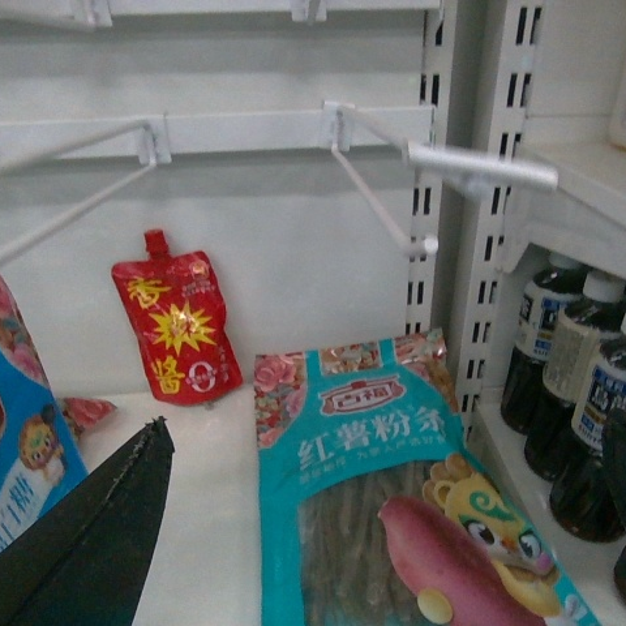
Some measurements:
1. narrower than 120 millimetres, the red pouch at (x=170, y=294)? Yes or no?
yes
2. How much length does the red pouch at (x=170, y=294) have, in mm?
174 millimetres
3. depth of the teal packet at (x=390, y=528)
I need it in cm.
33.7 centimetres
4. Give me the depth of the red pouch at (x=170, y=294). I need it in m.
0.489 metres
